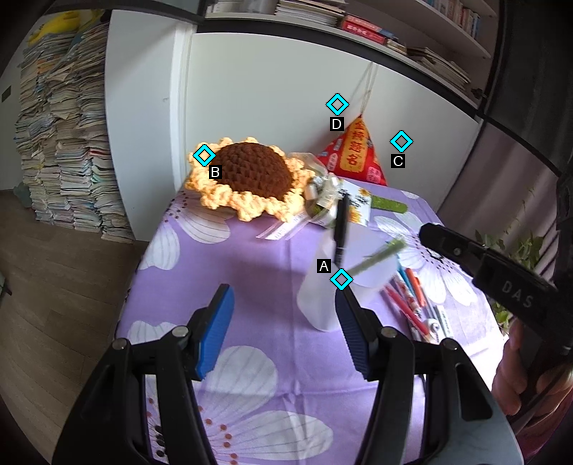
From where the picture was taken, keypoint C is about 629mm away.
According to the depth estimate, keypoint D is 545mm from the camera.
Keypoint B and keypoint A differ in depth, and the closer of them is keypoint A.
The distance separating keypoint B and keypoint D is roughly 432mm.
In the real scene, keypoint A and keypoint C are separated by 676mm, point to point.
